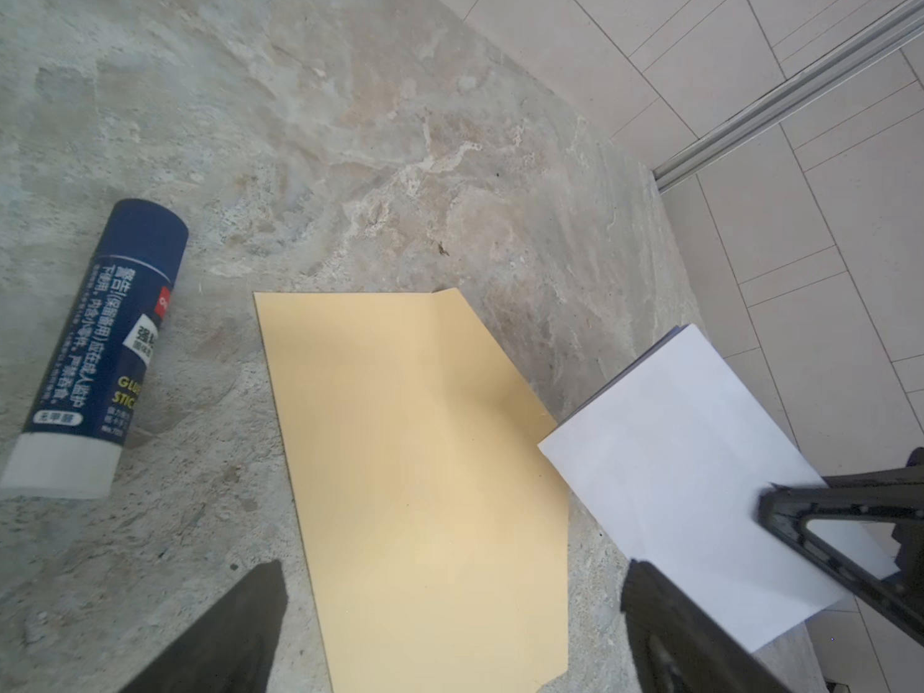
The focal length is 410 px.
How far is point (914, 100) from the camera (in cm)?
52.8
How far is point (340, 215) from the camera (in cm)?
24.3
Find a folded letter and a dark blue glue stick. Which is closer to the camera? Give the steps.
Folded letter: pixel (672, 439), depth ≈ 18.5 cm
Dark blue glue stick: pixel (97, 347), depth ≈ 13.1 cm
Compare the depths: 13.1 < 18.5
Answer: dark blue glue stick
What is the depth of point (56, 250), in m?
0.152
